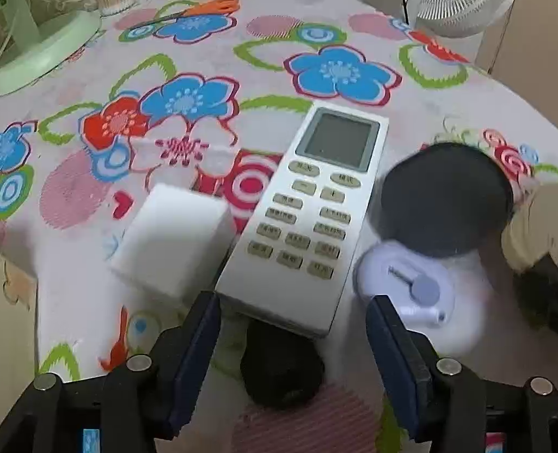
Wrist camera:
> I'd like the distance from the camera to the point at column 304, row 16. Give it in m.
0.278 m.
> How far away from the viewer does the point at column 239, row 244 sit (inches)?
5.0 in.
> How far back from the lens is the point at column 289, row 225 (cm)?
13.2 cm.
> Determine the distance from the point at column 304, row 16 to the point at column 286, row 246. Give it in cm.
26.1 cm.
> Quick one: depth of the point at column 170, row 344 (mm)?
85 mm.
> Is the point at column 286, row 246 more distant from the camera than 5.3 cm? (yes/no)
Yes.
